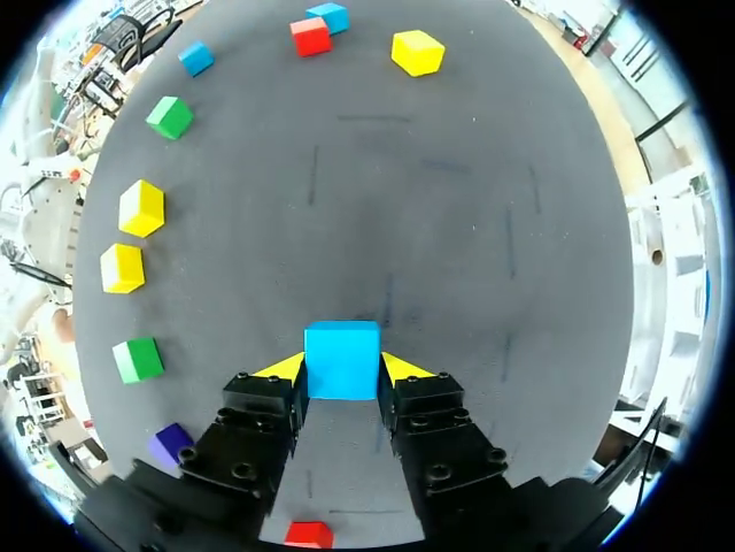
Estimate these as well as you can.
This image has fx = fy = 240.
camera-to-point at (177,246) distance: 14.4 centimeters
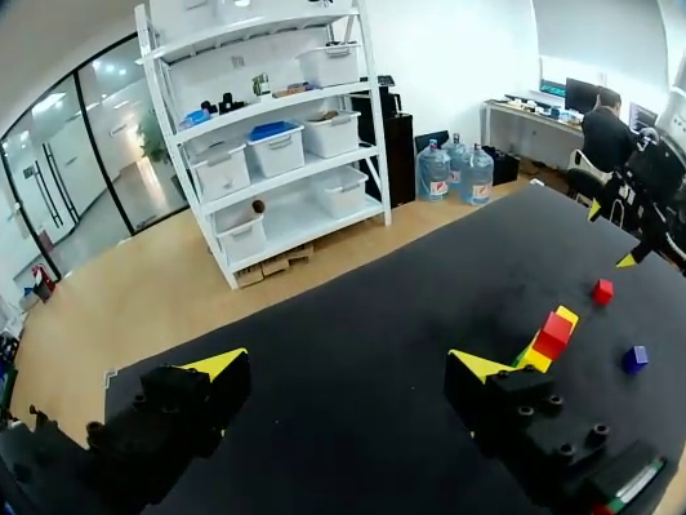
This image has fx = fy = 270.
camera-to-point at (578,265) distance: 38.3 centimeters
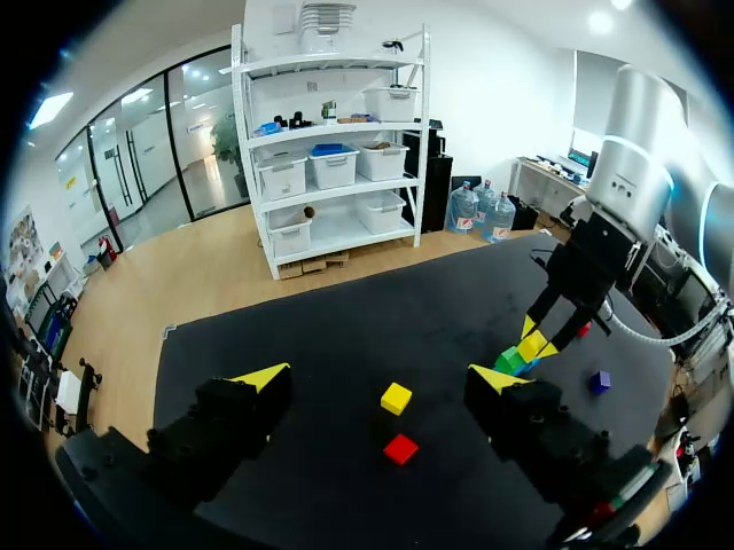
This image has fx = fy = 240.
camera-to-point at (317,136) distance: 152.5 centimeters
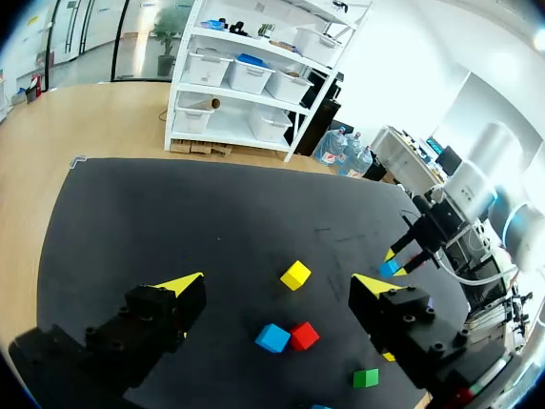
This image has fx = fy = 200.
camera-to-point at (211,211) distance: 33.9 centimeters
